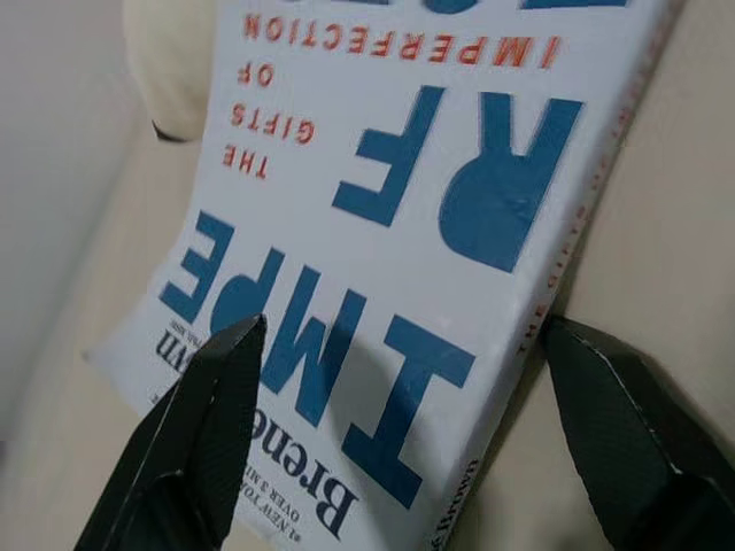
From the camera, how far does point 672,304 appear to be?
0.092 m

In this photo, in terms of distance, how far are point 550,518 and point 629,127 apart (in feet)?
0.278

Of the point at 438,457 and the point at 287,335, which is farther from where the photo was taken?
the point at 287,335

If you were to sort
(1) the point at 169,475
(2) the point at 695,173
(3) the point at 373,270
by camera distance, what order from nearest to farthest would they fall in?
(1) the point at 169,475, (2) the point at 695,173, (3) the point at 373,270

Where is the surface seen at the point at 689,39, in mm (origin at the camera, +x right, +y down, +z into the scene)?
(64, -46, 92)

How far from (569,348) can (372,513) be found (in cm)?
6.0

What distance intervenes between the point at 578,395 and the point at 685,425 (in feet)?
0.067

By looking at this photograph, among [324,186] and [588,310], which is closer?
[588,310]

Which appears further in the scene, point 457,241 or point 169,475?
point 457,241

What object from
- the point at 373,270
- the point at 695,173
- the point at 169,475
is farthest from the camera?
the point at 373,270

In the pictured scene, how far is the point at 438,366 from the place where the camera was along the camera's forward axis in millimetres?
106

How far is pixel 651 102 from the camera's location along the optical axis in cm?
9.6

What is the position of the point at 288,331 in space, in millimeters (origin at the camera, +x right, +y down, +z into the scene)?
(-23, 17, 129)

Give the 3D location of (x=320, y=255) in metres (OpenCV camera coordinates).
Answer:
(-0.013, -0.004, 0.127)

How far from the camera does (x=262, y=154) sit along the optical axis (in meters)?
0.160

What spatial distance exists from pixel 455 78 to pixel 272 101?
7.4 cm

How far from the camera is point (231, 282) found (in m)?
0.155

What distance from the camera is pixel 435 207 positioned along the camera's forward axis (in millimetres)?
105

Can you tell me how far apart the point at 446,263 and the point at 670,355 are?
0.047 meters

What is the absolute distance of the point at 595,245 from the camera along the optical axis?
0.326 ft

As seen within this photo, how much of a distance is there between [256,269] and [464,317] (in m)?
0.072

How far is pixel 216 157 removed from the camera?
0.180 metres

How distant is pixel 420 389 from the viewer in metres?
0.108
